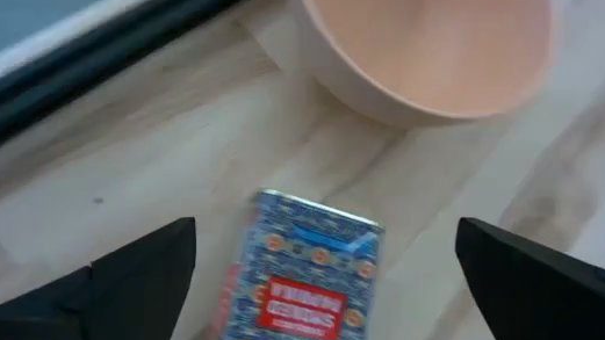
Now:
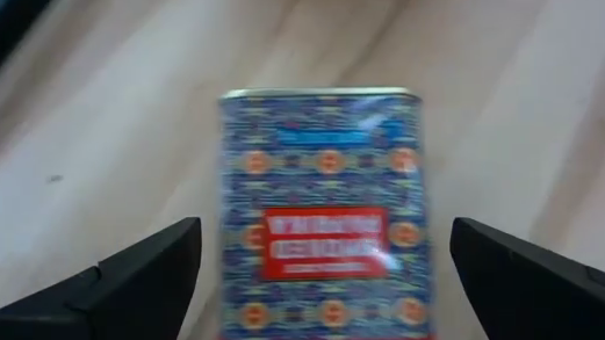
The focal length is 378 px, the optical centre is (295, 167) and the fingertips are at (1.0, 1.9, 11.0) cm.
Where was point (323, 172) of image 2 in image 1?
[314, 261]
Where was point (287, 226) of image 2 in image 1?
[282, 292]
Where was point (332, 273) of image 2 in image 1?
[302, 332]
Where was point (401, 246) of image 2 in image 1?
[349, 325]
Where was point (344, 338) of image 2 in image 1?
out of view
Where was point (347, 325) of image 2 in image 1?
out of view
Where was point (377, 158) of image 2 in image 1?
[351, 263]
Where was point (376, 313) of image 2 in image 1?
out of view
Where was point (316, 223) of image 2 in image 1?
[301, 295]
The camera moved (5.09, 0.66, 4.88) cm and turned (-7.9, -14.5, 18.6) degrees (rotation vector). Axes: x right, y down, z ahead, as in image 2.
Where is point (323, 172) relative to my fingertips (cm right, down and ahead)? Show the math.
In image 1: (314, 261)
Lens distortion: small
Corrected for the turn = (314, 261) rotated by (7.9, 14.5, -18.6) degrees = (432, 184)
Shift in x = 432 − 323 = 109 px
Pixels from centre = 432 − 295 = 137 px
Depth = (focal length × move right − pixels from centre × move ahead) ÷ shift = (378 × 5.09 − 137 × 4.88) ÷ 109 = (1924.02 − 668.56) ÷ 109 = 1255.46 ÷ 109 = 11.5 cm
Right of the camera = (x − centre x) × depth ÷ focal length = (323 − 295) × 11.5 ÷ 378 = 0.9 cm
Down from the camera = (y − centre y) × depth ÷ focal length = (172 − 167) × 11.5 ÷ 378 = 0.2 cm
Offset = (right, down, depth) − fingertips = (0.9, 0.2, 11.5) − (1.0, 1.9, 11.0) = (-0.1, -1.7, 0.5) cm
Is that point where the fingertips would close? maybe
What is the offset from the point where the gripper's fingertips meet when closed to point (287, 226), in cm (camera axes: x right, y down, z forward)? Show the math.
In image 1: (282, 292)
Lens distortion: small
Corrected for the turn = (282, 292) rotated by (7.9, 14.5, -18.6) degrees = (409, 222)
Shift in x = 409 − 287 = 122 px
Pixels from centre = 409 − 295 = 114 px
Depth = (focal length × move right − pixels from centre × move ahead) ÷ shift = (378 × 5.09 − 114 × 4.88) ÷ 122 = (1924.02 − 556.32) ÷ 122 = 1367.7 ÷ 122 = 11.2 cm
Right of the camera = (x − centre x) × depth ÷ focal length = (287 − 295) × 11.2 ÷ 378 = -0.2 cm
Down from the camera = (y − centre y) × depth ÷ focal length = (226 − 167) × 11.2 ÷ 378 = 1.7 cm
Offset = (right, down, depth) − fingertips = (-0.2, 1.7, 11.2) − (1.0, 1.9, 11.0) = (-1.2, -0.2, 0.2) cm
Is that point where the fingertips would close? yes
